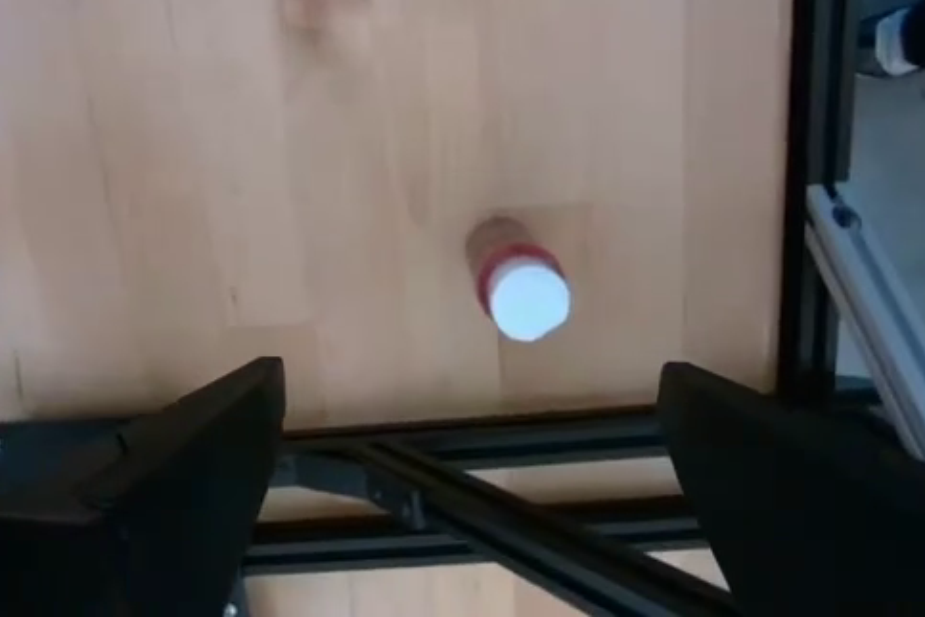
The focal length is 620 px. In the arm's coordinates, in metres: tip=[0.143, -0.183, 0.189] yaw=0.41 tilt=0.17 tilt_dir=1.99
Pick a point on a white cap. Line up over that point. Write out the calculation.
White cap: at (519, 286)
Going straight down, the gripper lands at: (434, 243)
Error right in the picture: about 0.026 m
Error up in the picture: about -0.003 m
Picture right, in the arm's axes = (cos(yaw), sin(yaw)) = (cos(0.41), sin(0.41)) = (0.917, 0.399)
Picture up, in the arm's axes = (-sin(yaw), cos(yaw)) = (-0.399, 0.917)
Move = error right * picture right + error up * picture up = 0.026 * (0.917, 0.399) + (-0.003) * (-0.399, 0.917) = (0.025, 0.008) m
Goal = tip + move = (0.143, -0.183) + (0.025, 0.008) = (0.168, -0.175) m
Length of the move = sqrt(0.025^2 + 0.008^2) = 0.026 m
Lined up to begin with (within 0.02 m)? 0.026 >= 0.02, so no
